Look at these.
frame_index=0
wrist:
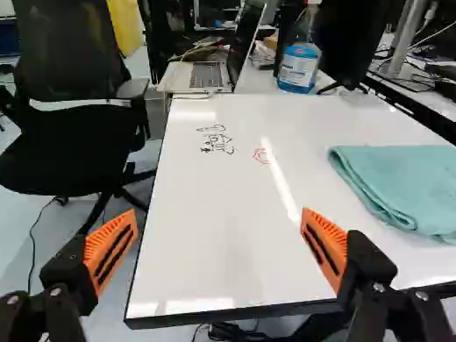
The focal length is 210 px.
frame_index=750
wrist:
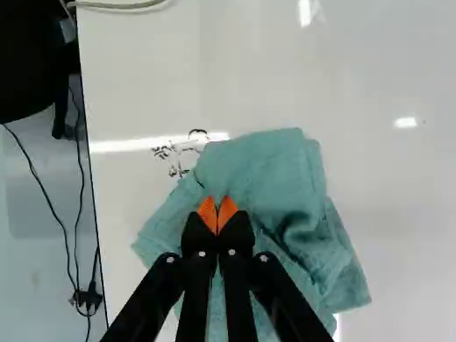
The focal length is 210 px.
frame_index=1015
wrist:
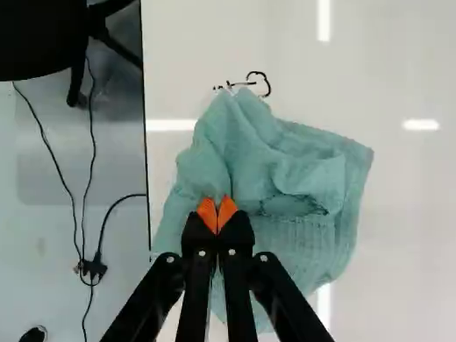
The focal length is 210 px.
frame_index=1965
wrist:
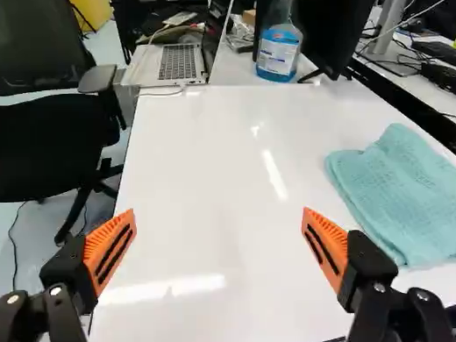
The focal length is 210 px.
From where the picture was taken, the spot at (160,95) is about 50.3 centimetres away.
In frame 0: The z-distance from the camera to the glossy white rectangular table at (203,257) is 22.6 centimetres.
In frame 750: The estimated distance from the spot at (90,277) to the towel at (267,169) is 115.5 centimetres.
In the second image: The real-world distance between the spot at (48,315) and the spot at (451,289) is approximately 145.1 centimetres.
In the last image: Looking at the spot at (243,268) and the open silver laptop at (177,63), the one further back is the open silver laptop at (177,63).
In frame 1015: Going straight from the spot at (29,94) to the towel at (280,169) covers 128.7 centimetres.
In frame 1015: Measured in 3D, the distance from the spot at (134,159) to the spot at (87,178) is 24.6 centimetres.
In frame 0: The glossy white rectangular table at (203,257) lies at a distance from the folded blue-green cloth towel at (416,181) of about 32.1 centimetres.
